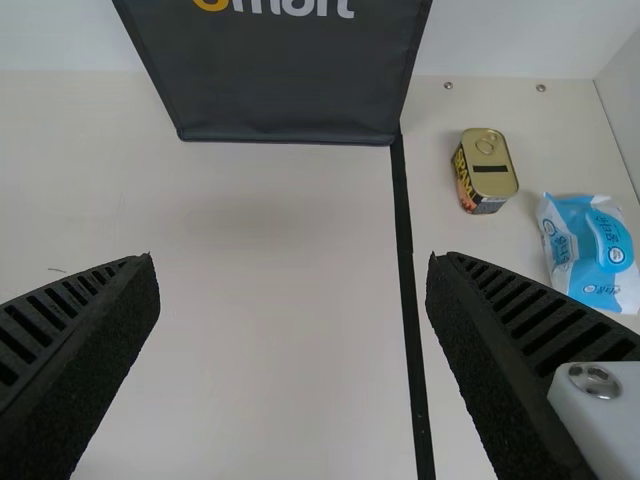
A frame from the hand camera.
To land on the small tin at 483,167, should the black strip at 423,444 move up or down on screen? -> up
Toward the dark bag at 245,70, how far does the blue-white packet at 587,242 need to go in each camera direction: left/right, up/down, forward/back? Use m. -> left by 0.370, up by 0.193, forward by 0.022
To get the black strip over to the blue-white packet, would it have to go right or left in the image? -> right
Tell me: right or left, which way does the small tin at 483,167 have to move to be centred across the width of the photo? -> left
